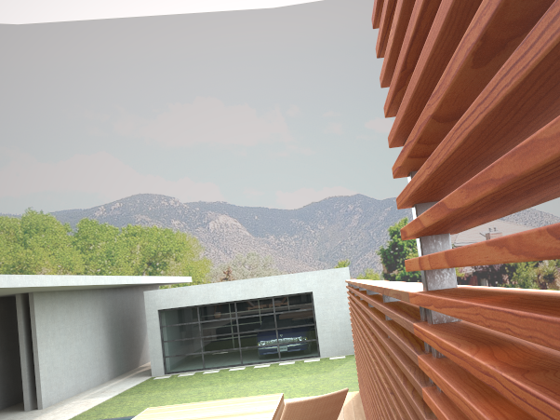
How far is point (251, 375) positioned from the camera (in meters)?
23.6

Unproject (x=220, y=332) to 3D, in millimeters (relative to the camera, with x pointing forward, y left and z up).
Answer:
(27054, 1968, -4019)

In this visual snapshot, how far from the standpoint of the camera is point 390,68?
2.08m

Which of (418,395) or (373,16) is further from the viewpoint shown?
(418,395)

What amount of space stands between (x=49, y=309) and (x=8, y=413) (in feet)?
9.42

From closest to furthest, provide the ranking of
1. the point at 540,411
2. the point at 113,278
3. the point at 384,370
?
1. the point at 540,411
2. the point at 384,370
3. the point at 113,278

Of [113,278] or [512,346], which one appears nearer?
[512,346]

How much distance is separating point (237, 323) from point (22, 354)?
7.82 m

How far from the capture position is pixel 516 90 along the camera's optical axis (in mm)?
829

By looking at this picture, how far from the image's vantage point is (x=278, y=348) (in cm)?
2686

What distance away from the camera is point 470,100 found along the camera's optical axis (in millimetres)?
1291

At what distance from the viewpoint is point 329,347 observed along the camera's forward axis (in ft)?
87.4

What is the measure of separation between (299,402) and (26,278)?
1131cm

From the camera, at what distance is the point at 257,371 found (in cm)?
2479

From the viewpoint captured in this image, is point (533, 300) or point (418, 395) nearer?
point (533, 300)

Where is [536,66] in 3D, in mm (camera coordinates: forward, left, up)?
(732, -228, 128)

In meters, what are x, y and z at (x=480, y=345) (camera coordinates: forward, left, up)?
(1.44, -0.35, -0.24)

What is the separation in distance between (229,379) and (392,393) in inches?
779

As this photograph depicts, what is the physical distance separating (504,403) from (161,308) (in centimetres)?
2626

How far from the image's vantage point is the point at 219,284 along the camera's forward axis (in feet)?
88.7

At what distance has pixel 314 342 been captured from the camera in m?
26.8

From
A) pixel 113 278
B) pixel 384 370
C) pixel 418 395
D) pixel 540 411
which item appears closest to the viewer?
pixel 540 411

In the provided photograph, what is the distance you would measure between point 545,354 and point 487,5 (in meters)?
0.57
